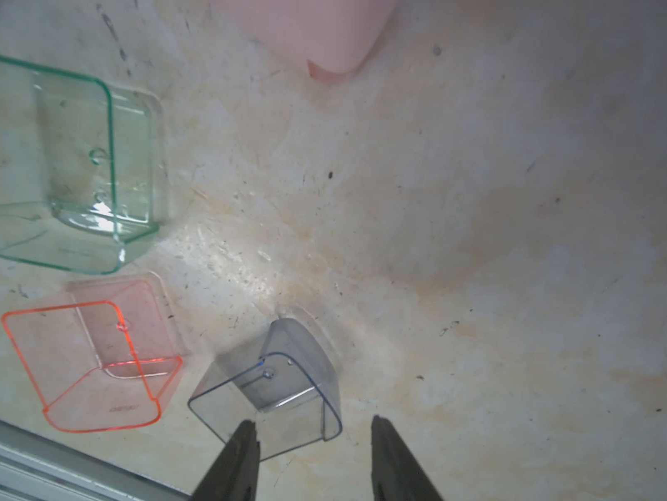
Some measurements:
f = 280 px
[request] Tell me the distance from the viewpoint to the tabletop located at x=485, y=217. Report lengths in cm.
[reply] about 13.2 cm
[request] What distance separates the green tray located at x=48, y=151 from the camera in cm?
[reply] about 11.1 cm
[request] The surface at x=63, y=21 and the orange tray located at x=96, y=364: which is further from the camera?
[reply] the orange tray located at x=96, y=364
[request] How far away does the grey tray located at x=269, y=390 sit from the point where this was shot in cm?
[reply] about 15.8 cm
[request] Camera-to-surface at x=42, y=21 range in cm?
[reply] about 9.8 cm
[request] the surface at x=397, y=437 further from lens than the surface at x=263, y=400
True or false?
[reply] false
